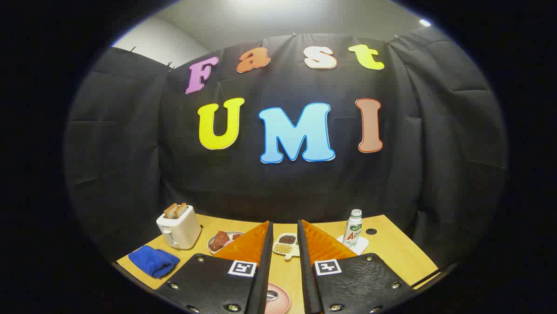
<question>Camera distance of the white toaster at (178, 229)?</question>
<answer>41.6 cm</answer>
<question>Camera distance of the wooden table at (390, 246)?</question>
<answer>37.1 cm</answer>
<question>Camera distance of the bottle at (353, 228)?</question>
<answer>42.3 cm</answer>
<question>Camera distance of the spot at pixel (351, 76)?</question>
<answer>63.7 cm</answer>
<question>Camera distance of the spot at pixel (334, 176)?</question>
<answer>70.2 cm</answer>
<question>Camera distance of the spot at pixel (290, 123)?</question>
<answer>70.1 cm</answer>
